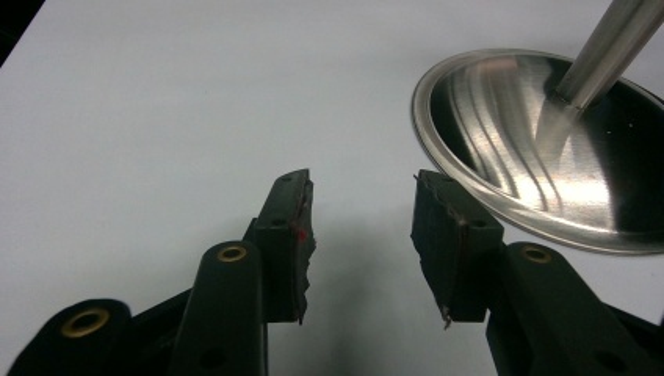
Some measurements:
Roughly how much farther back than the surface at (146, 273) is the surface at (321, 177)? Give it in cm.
3.1
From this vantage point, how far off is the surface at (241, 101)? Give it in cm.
18.4
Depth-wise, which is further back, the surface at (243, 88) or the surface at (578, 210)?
surface at (243, 88)
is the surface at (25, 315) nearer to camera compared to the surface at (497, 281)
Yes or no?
No.
